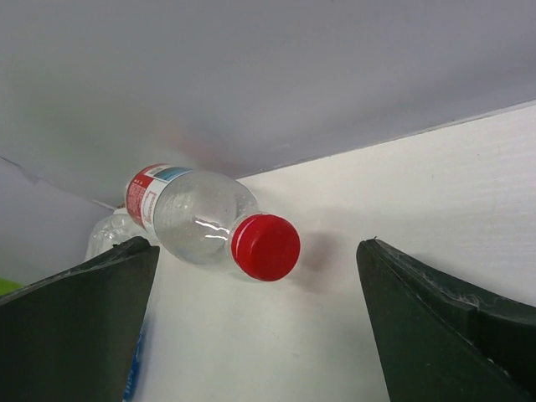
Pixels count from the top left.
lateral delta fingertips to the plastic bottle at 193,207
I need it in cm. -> 3.9 centimeters left or so.
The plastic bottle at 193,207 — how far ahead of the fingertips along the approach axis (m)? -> Approximately 0.058 meters.
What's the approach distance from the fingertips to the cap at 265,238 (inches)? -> Roughly 0.5 inches.
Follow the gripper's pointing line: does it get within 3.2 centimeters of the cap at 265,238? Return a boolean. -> True
